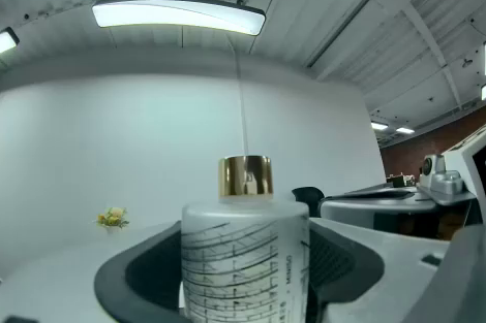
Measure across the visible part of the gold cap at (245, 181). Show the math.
True size ~ 2.1 cm
Edge pixels: (244, 156), (246, 195)
Size in the image = sqrt((246 - 244)**2 + (195 - 156)**2) = 39 px
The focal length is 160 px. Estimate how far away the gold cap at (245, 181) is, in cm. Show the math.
Distance = focal length * true size / size in the image = 160 * 2.1 / 39 = 8.6 cm
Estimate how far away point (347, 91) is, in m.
1.894
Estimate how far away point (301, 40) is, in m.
1.428
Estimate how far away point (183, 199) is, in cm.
97.1
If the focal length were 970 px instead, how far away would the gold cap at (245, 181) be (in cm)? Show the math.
Distance = focal length * true size / size in the image = 970 * 2.1 / 39 = 52.2 cm
